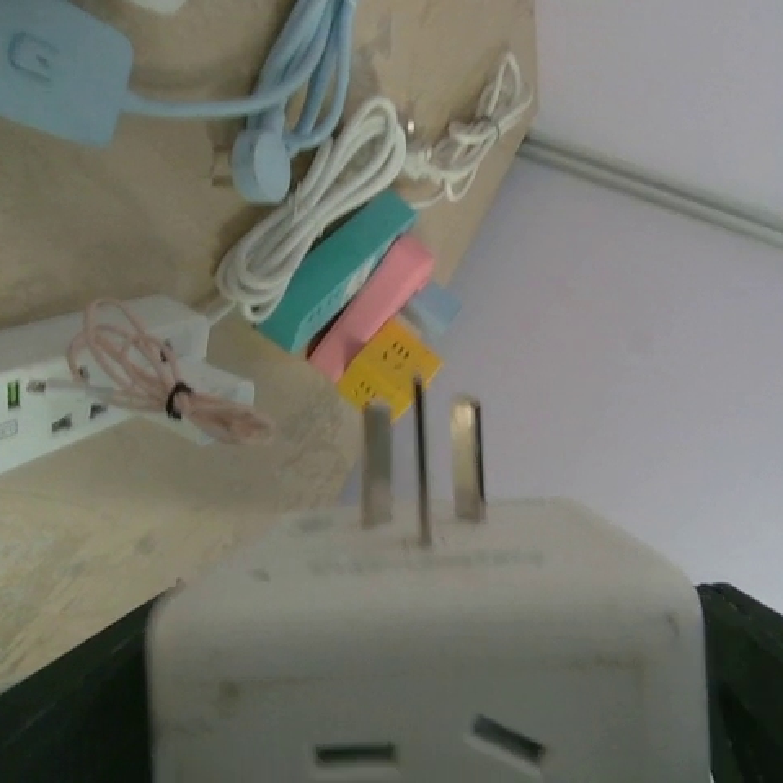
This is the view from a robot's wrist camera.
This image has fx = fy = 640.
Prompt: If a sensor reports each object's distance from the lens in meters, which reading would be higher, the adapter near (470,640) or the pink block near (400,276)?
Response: the pink block

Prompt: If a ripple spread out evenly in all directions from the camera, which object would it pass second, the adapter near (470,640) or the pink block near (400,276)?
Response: the pink block

